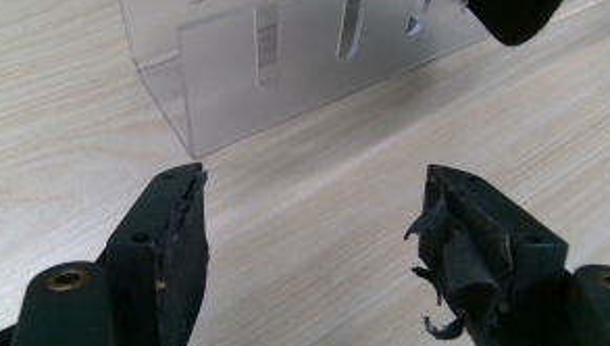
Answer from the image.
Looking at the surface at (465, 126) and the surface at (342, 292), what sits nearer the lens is the surface at (342, 292).
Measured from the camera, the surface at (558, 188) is 8.4 inches away.
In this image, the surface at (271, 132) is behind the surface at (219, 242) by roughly 1.4 inches.
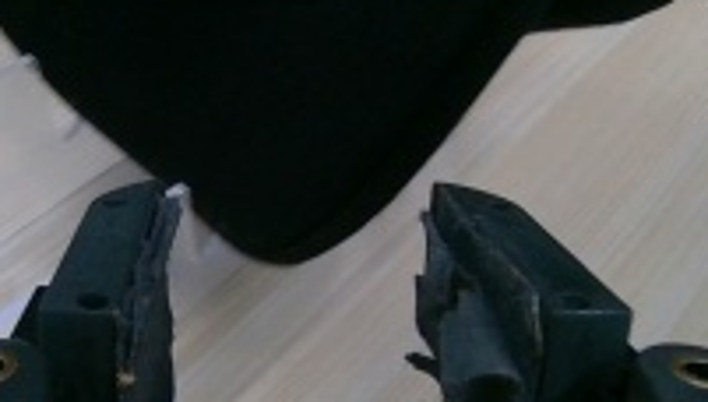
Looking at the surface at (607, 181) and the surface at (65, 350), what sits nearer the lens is the surface at (65, 350).
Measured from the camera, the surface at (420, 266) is 10.8 inches away.
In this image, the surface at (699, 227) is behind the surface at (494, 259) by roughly 8.4 inches.
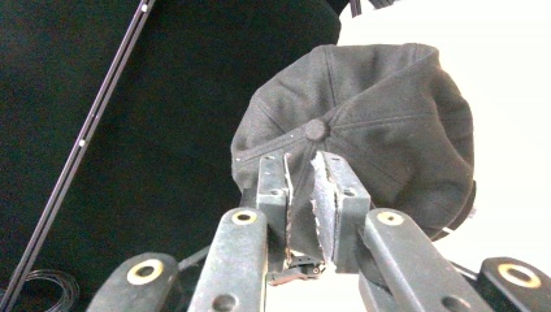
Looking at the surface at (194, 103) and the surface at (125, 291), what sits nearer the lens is the surface at (125, 291).
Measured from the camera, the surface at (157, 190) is 46.6 inches away.
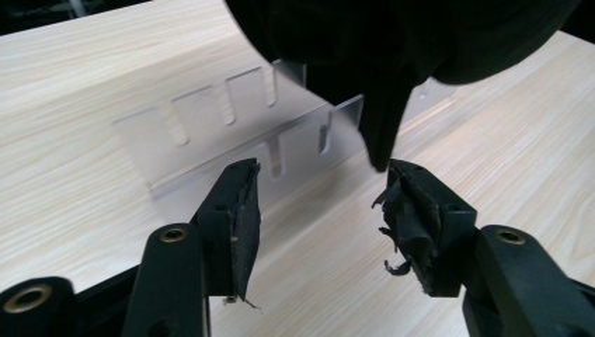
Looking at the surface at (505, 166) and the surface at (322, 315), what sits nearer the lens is the surface at (322, 315).
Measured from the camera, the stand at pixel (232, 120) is 9.2 inches away.
